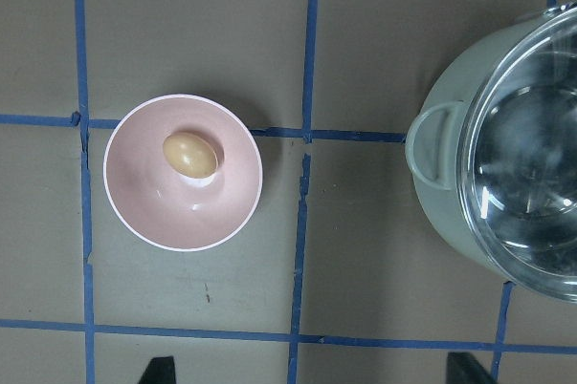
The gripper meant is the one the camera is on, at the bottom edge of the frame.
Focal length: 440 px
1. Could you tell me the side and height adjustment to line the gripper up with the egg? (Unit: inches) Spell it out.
left: four inches, up: three inches
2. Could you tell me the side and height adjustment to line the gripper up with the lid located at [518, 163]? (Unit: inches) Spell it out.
right: nine inches, up: three inches
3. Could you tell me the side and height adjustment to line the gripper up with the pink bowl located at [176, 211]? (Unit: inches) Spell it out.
left: five inches, up: one inch
